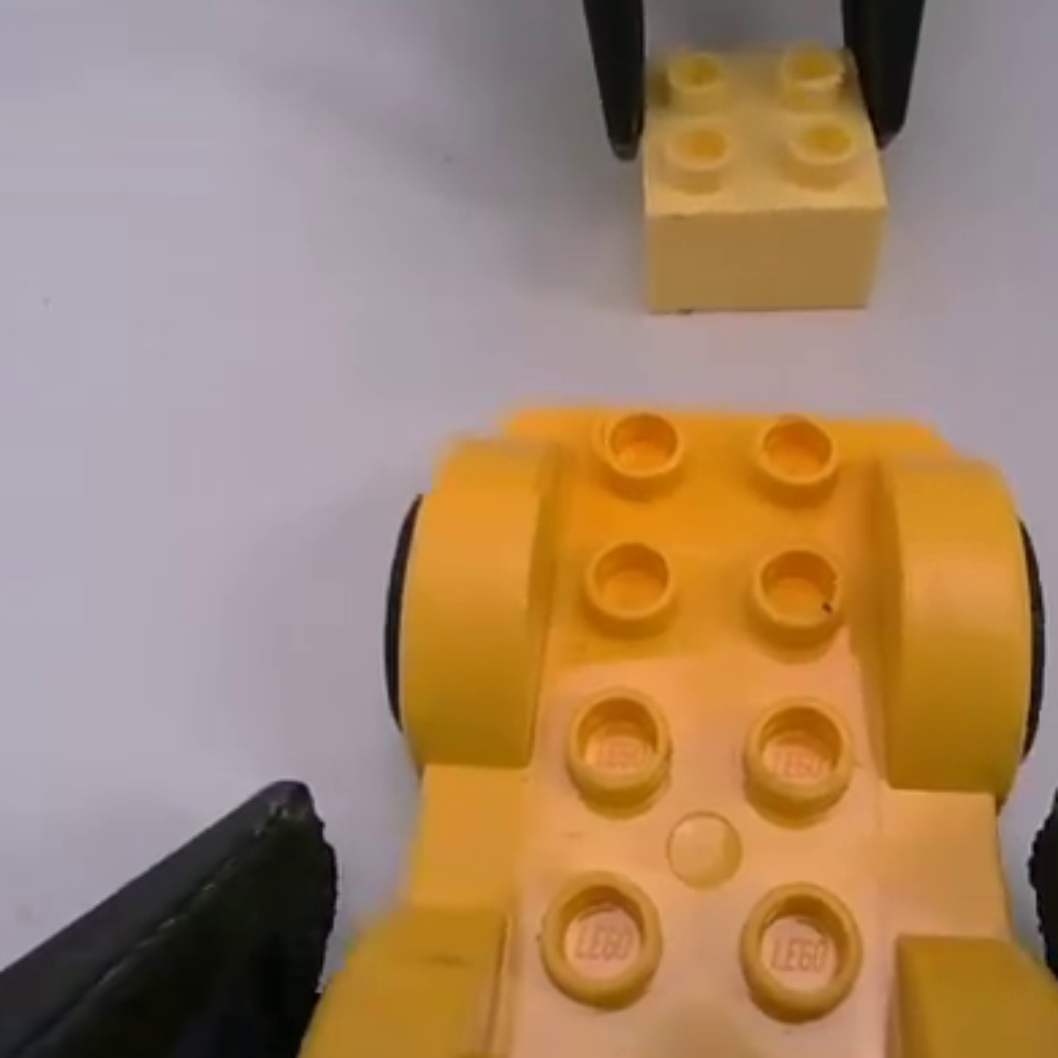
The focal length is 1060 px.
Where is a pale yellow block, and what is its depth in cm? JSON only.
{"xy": [766, 204], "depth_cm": 13.7}
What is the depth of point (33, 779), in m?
0.12
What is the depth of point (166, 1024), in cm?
6.7
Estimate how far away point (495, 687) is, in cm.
9.4
